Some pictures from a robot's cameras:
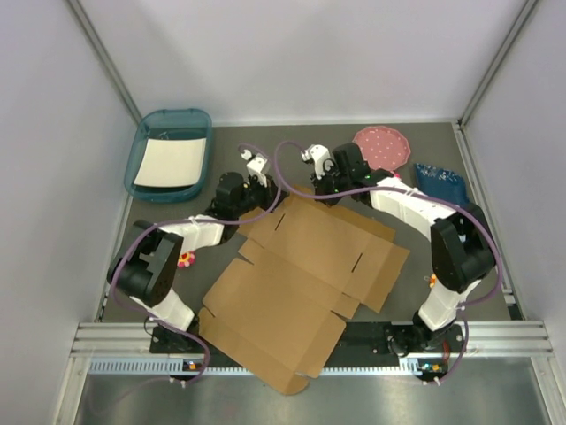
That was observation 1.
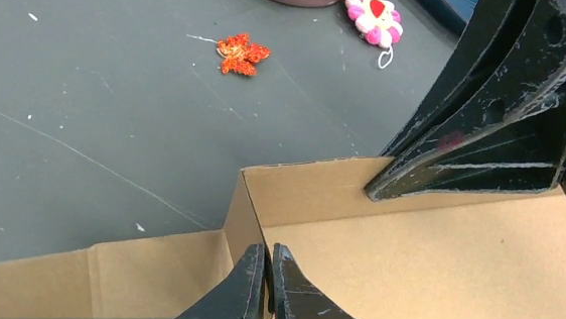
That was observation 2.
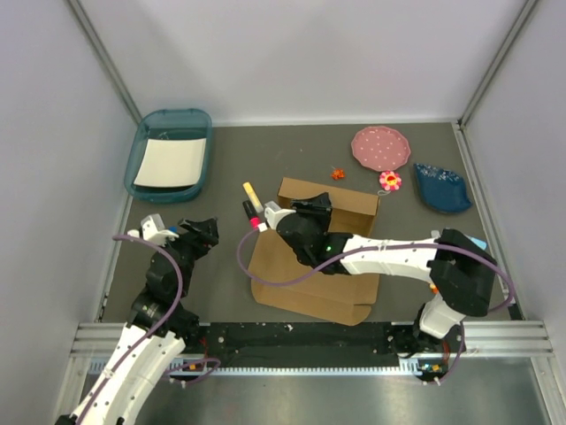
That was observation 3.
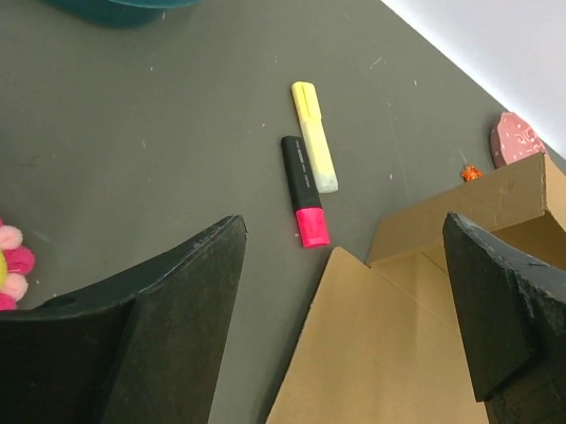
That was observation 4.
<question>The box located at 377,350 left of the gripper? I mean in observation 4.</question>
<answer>No.</answer>
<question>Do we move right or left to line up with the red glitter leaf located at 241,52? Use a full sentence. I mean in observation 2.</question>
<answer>Measured against the claw, the red glitter leaf located at 241,52 lies left.</answer>
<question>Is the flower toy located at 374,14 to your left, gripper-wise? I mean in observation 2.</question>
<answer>No.</answer>
